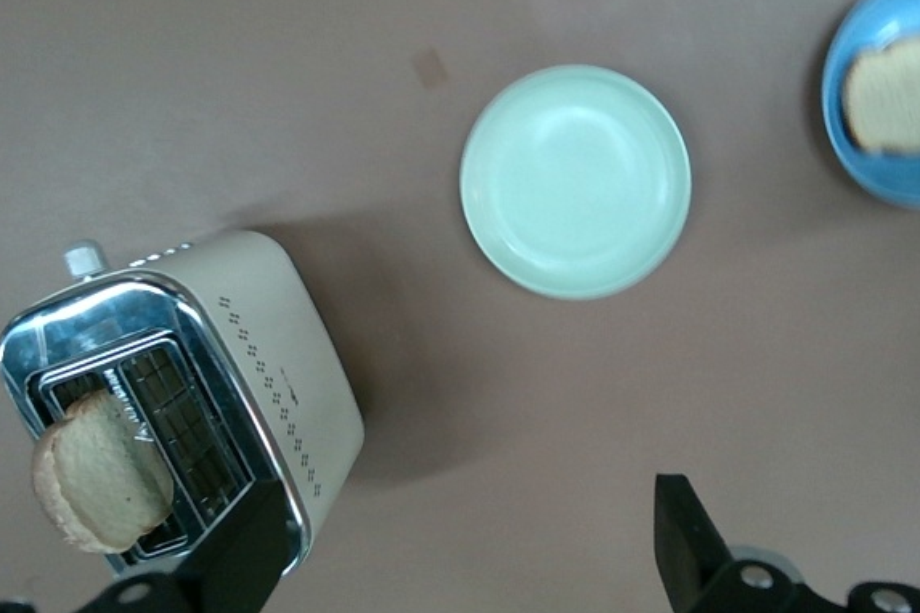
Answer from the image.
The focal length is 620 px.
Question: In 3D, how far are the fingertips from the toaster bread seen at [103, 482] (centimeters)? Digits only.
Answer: 36.8

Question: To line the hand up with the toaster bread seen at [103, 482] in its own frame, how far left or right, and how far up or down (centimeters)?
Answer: left: 26.2, down: 10.9

